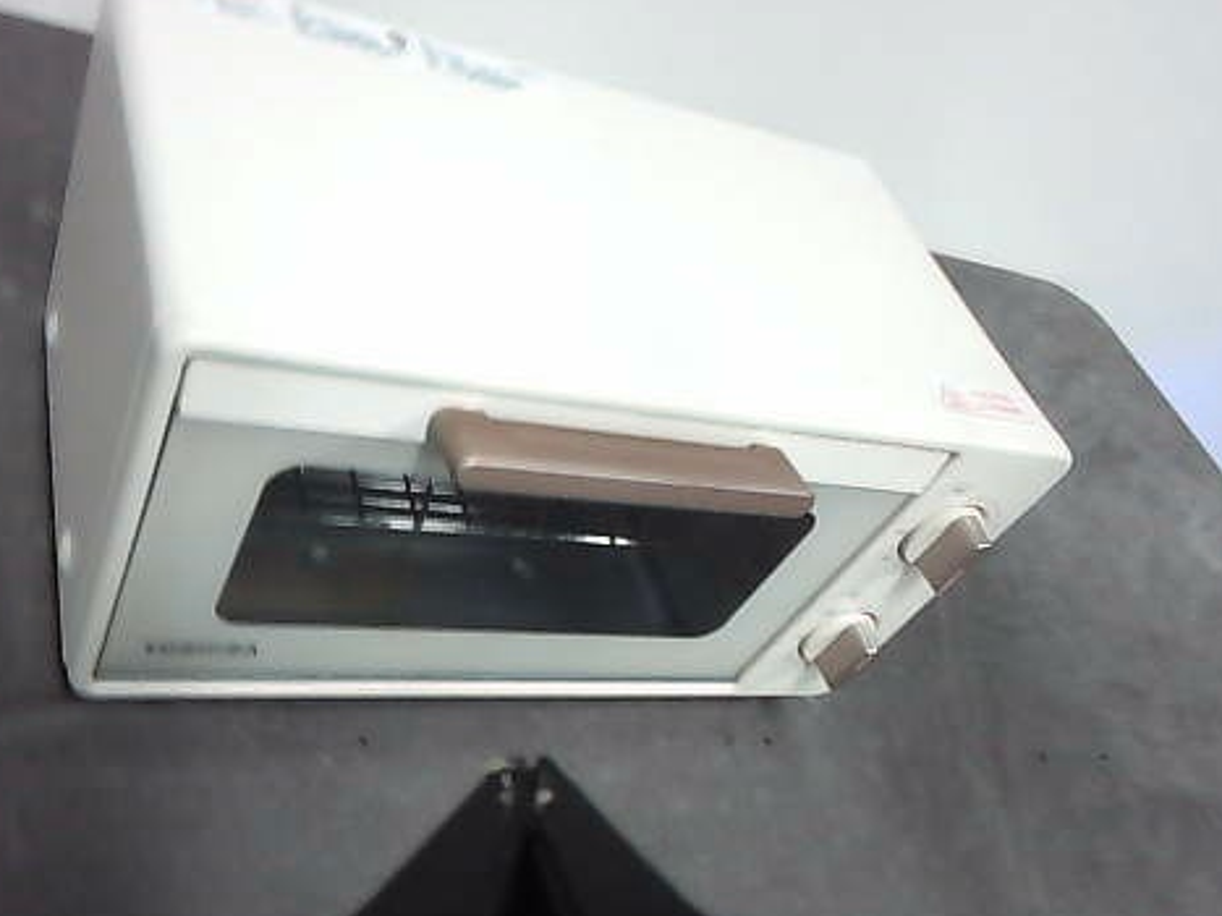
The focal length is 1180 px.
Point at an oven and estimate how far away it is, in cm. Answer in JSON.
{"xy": [506, 375], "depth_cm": 35.9}
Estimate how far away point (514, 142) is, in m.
0.456
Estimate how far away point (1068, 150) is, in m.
1.023
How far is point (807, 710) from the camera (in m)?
0.625
